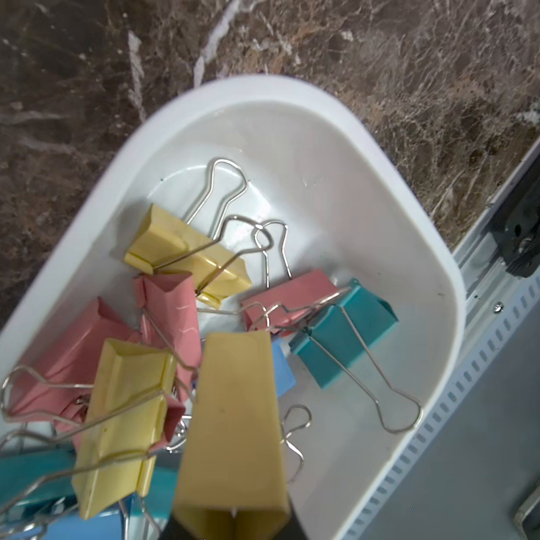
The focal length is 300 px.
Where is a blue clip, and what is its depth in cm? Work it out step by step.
Location: (370, 312)
Edges: (307, 368), (378, 297)
Span in the image = √((378 − 307)² + (368 − 297)²) = 100 px
Physical span ≈ 5.0 cm
Distance = focal length × physical span / span in the image = 300 × 5.0 / 100 = 15.0 cm
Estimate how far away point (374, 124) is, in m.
0.163
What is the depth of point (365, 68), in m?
0.153
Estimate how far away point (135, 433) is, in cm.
10.8
